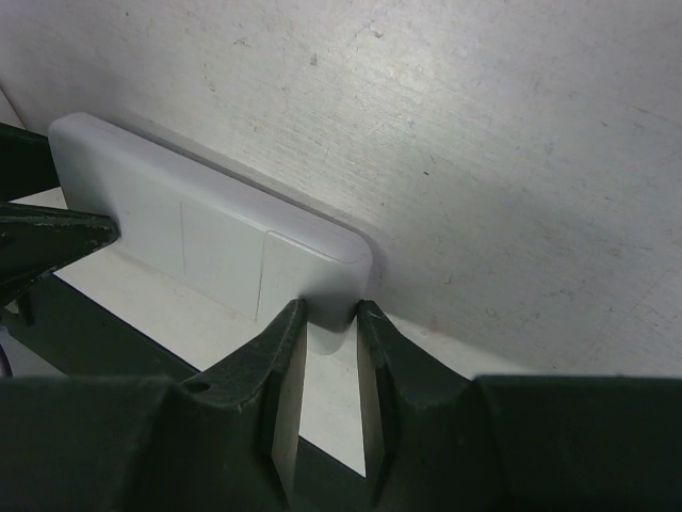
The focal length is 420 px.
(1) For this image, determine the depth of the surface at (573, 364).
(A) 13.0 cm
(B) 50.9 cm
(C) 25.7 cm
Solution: A
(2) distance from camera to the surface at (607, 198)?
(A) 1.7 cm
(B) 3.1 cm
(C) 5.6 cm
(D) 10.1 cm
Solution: D
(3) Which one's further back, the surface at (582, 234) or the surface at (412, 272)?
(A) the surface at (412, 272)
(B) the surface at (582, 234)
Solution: A
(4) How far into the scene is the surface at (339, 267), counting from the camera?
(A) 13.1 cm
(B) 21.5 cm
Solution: A
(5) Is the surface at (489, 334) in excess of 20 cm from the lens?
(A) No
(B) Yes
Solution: A
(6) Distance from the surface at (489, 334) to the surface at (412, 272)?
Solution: 3.3 cm.
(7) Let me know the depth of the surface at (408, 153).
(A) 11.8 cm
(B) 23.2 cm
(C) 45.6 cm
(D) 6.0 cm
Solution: A
